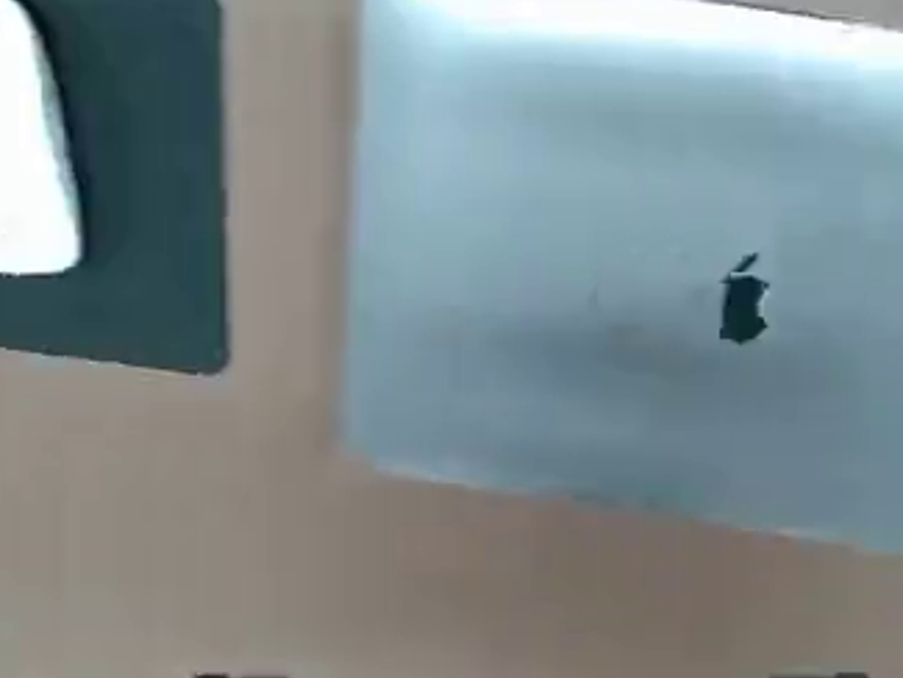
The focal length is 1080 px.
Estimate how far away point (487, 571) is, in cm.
50.0
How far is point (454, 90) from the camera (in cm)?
40.9
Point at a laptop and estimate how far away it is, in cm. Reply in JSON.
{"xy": [754, 268], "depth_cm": 42.6}
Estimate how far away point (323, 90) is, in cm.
42.3
